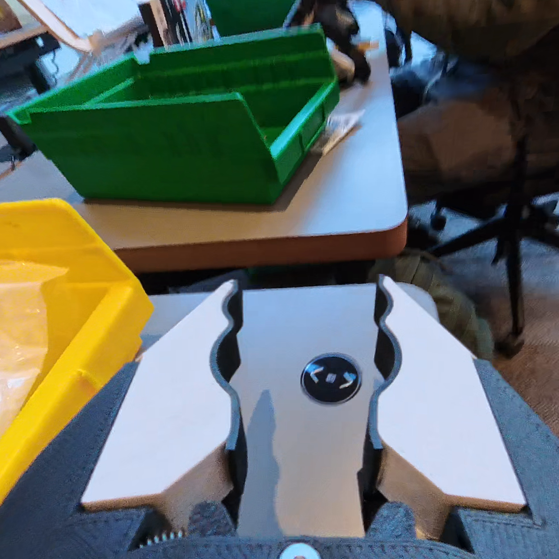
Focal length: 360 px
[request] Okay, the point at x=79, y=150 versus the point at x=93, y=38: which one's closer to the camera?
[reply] The point at x=79, y=150
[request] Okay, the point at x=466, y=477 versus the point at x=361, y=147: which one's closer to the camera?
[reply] The point at x=466, y=477
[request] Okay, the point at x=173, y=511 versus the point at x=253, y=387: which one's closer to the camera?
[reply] The point at x=173, y=511
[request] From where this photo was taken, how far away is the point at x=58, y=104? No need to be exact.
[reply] 46 cm
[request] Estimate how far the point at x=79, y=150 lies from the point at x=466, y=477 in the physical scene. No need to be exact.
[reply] 46 cm
